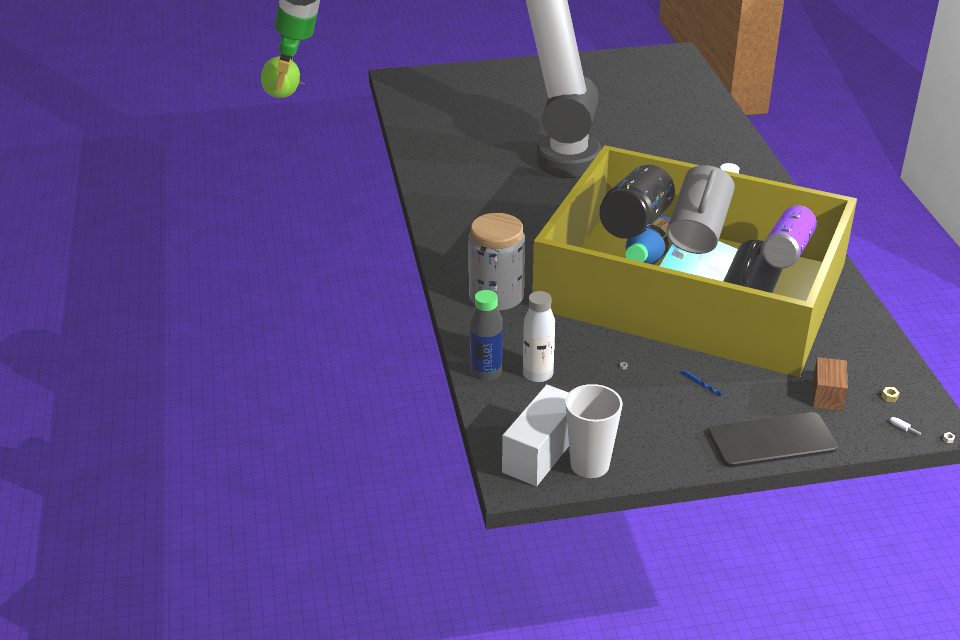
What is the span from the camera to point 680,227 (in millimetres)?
1990

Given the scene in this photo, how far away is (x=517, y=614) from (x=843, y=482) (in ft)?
2.418

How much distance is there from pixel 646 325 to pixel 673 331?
4.0cm

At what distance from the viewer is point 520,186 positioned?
2.234 m

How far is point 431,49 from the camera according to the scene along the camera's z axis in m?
4.200

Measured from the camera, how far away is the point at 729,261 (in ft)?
6.501

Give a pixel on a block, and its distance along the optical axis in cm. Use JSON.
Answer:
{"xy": [830, 384], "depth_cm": 175.2}

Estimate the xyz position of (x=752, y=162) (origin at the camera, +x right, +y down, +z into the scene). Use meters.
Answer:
(0.474, -0.274, 2.295)

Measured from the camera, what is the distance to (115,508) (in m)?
2.576

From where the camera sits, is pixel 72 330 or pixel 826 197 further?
pixel 72 330

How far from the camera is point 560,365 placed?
6.068 ft

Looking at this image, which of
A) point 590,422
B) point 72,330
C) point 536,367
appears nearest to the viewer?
point 590,422

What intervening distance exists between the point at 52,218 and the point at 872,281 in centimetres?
207.2

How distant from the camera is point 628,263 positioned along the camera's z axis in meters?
1.839

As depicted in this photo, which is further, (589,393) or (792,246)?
(792,246)

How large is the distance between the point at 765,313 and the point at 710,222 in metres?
0.193

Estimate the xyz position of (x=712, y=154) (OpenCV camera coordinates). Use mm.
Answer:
(409, -291, 2317)

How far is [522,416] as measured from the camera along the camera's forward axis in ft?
5.463
